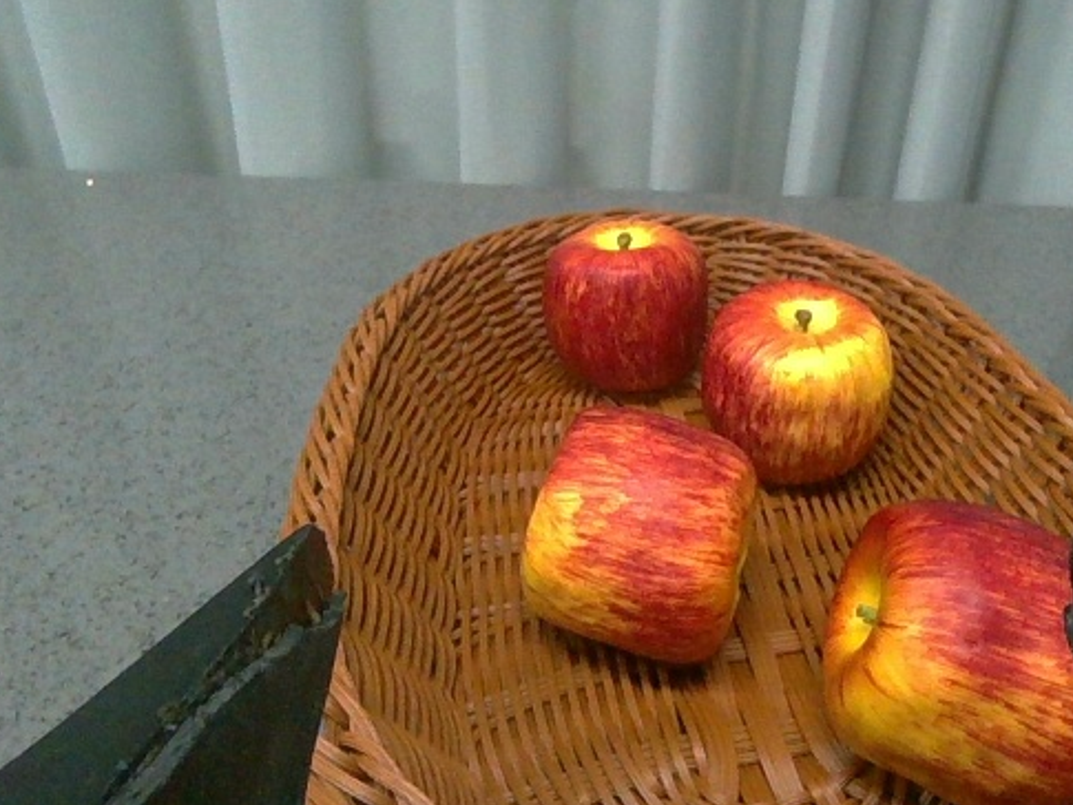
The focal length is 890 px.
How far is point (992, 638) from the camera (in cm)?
18.8
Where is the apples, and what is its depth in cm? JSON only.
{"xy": [797, 379], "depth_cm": 29.8}
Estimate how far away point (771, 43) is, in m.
0.63
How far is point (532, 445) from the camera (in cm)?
35.8
